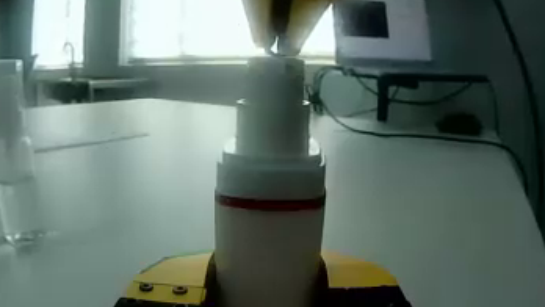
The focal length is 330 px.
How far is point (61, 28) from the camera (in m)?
2.639
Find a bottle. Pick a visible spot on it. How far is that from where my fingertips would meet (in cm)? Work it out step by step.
Where the fingertips would meet: pixel (243, 246), depth: about 12.4 cm
Bottle: pixel (273, 169), depth: about 8.0 cm
Ahead = object depth - fingertip depth = 8.0 - 12.4 = -4.4 cm
Right of the fingertips: about 0.8 cm
Down from the fingertips: about -3.8 cm
Straight-line distance = sqrt(ahead^2 + right^2 + down^2) = sqrt((-4.4)^2 + 0.8^2 + (-3.8)^2) = 5.9 cm
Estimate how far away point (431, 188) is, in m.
0.291
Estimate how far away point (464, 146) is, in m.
0.469
